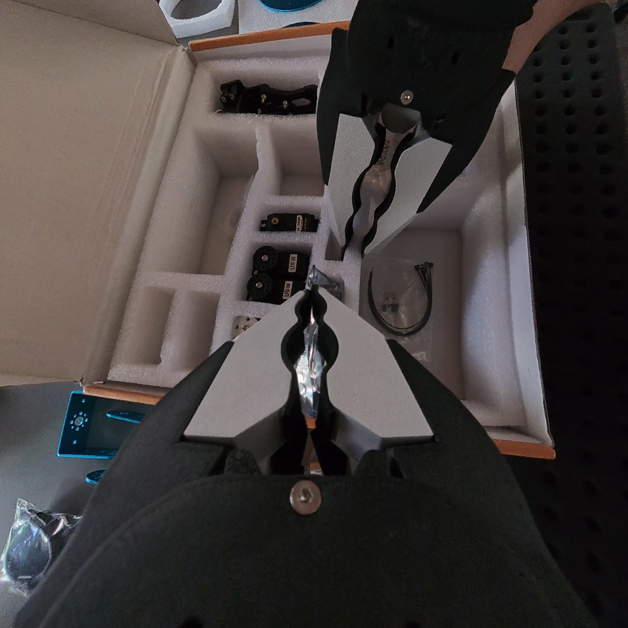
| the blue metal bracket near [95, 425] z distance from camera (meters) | 0.26 |
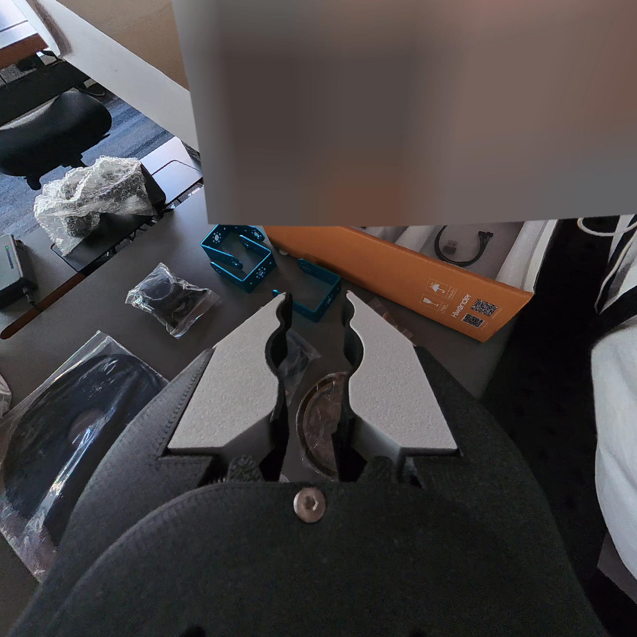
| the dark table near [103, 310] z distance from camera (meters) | 0.35 |
